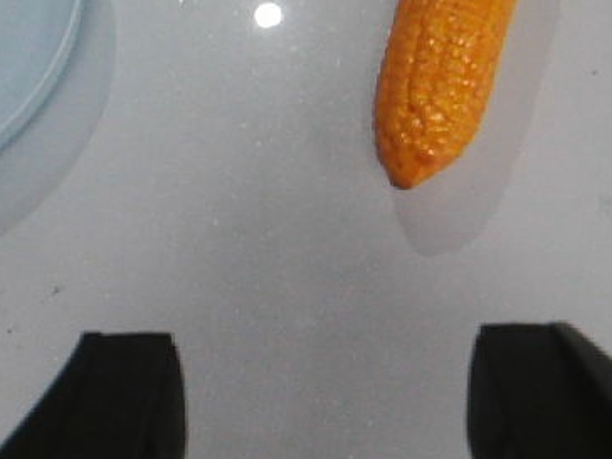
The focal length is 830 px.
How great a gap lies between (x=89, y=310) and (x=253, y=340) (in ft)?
0.202

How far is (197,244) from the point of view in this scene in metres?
0.307

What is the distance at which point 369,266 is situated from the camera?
0.297 meters

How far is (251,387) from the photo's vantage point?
0.951ft

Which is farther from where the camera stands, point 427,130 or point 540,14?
point 540,14

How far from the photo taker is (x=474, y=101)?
27.7 cm

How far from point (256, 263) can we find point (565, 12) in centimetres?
15.3

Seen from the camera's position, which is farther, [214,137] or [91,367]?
[214,137]

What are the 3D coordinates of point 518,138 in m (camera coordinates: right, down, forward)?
(0.078, -0.033, 0.303)

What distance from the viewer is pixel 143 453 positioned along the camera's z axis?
97mm

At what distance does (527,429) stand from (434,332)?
0.186 metres

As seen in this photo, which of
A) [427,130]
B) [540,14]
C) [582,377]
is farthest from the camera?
[540,14]

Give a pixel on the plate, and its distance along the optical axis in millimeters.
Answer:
(29, 76), 336 millimeters

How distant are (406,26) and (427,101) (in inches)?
1.18

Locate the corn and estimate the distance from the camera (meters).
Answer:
(463, 9), 0.275 meters

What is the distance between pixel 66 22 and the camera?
340mm

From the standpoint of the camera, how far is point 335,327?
0.292 meters

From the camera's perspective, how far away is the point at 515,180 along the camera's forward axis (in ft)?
0.979

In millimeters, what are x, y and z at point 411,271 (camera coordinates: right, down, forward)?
(37, 15, 294)
